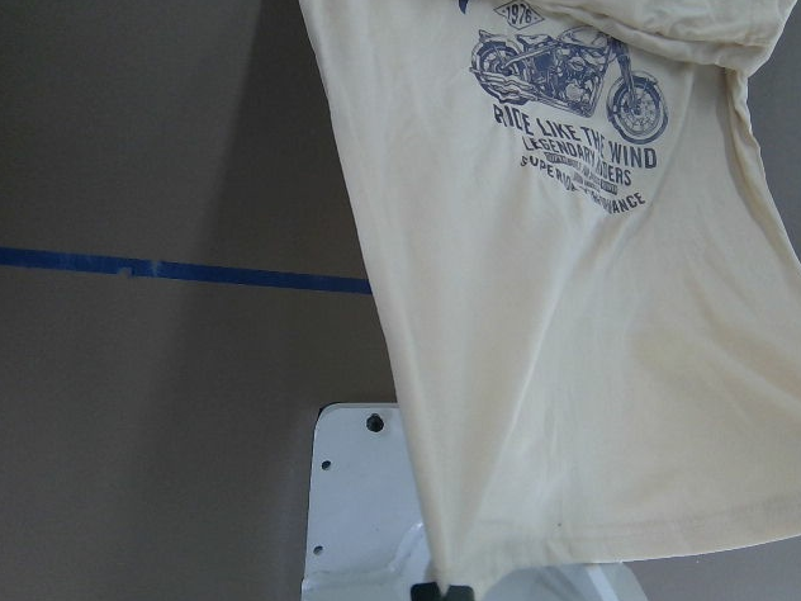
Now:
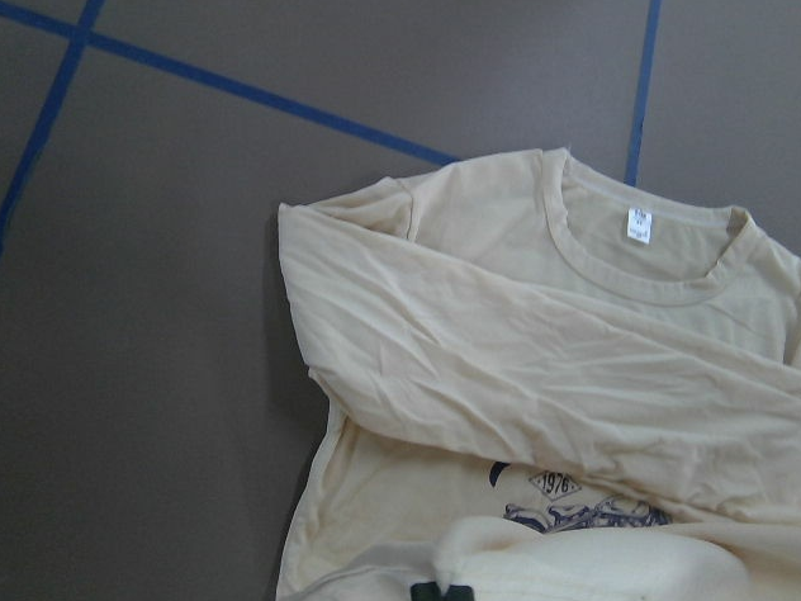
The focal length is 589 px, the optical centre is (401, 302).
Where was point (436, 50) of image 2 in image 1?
out of view
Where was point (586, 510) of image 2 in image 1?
[549, 39]
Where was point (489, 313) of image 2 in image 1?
out of view
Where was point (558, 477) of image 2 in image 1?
[521, 8]
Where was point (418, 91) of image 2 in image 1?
out of view
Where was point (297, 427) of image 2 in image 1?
out of view
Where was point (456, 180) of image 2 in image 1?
out of view
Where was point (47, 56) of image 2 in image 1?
out of view
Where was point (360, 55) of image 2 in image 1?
out of view
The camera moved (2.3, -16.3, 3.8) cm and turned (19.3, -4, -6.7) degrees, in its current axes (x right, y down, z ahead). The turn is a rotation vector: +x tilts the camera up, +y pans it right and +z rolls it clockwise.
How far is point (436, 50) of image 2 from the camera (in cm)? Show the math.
In image 1: out of view, so can't triangulate
Estimated depth ≈ 44.0 cm
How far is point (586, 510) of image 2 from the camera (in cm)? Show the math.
In image 1: (549, 39)
Lens distortion: small
Without the rotation = (549, 39) rotated by (-19.3, 4, 6.7) degrees = (597, 269)
Parallax in y = 269 − 510 = -241 px
Pixels from centre = 269 − 302 = -33 px
Depth = (focal length × move down − pixels from centre × move ahead) / parallax = (589 × (-16.3) − (-33) × 3.8) / (-241) = (-9600.7 − (-125.4)) / (-241) = -9475.3 / (-241) = 39.3 cm
